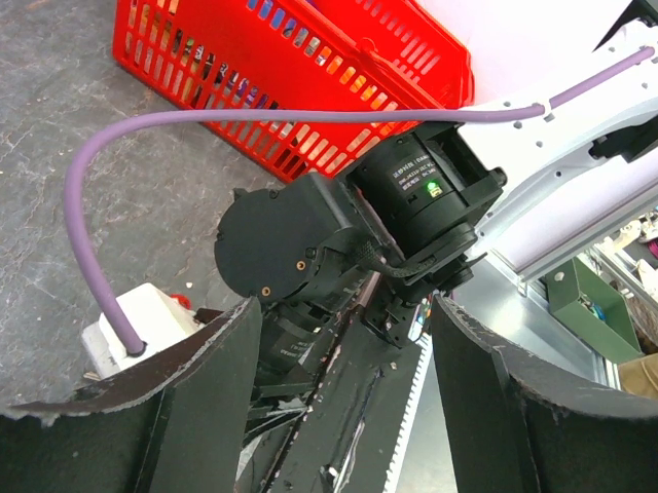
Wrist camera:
In terms of distance to the camera, which is greater: the surface at (574,265) or the surface at (300,457)?

the surface at (574,265)

Tell me how far into the scene the surface at (161,314) sits, measured from the camera. Answer in m.

0.243 metres

Can you tell me which is farther away, the surface at (623,335) or the surface at (25,71)?

the surface at (623,335)

Check: the surface at (92,174) nearer than 0.68 metres to camera?

yes

